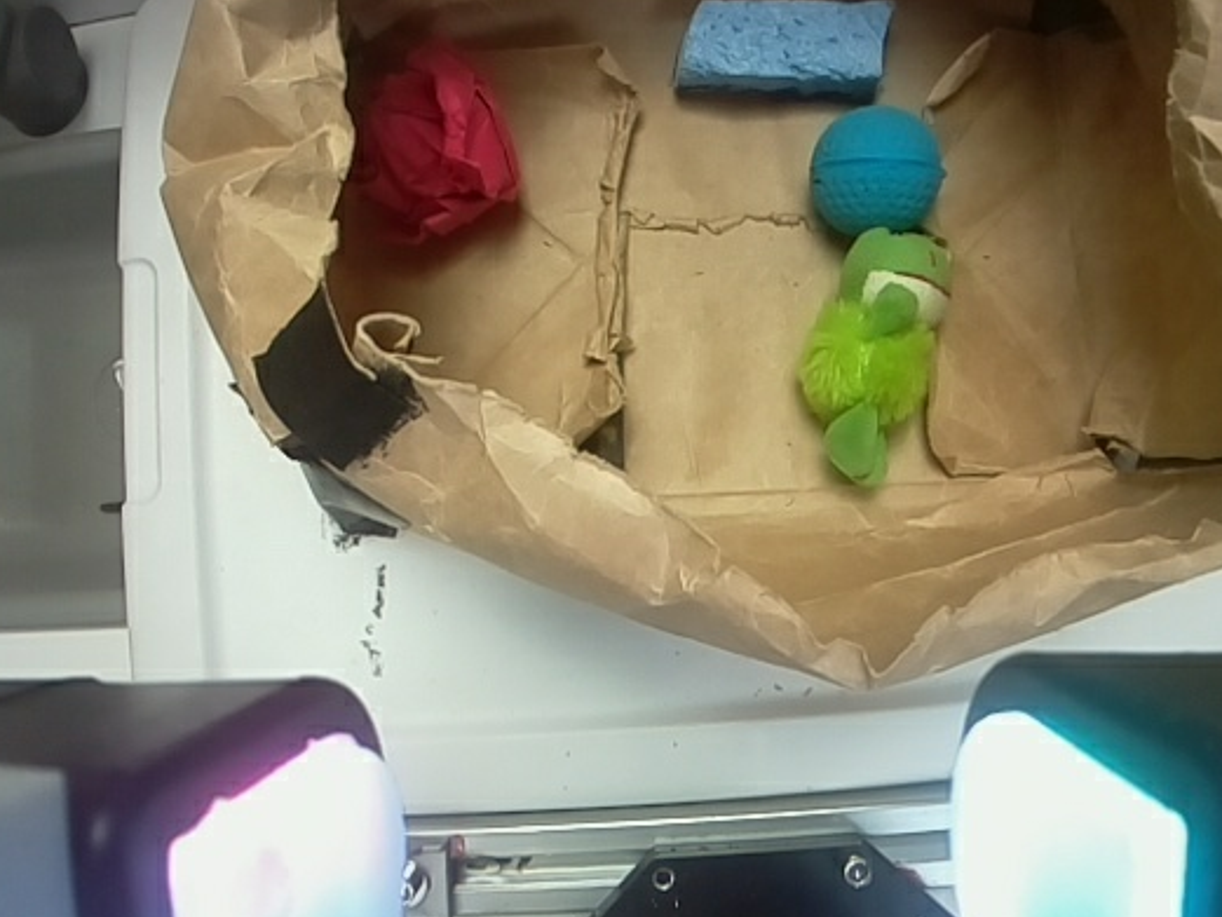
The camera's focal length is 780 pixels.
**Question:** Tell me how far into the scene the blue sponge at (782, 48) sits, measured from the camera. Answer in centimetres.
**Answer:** 24.0 cm.

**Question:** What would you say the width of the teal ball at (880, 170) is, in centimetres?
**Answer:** 3.9 cm.

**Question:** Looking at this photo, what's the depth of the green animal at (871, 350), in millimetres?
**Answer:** 223 mm.

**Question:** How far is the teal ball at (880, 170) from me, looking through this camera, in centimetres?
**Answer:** 22.3 cm.

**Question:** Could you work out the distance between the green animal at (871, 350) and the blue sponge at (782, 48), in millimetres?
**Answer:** 102 mm.

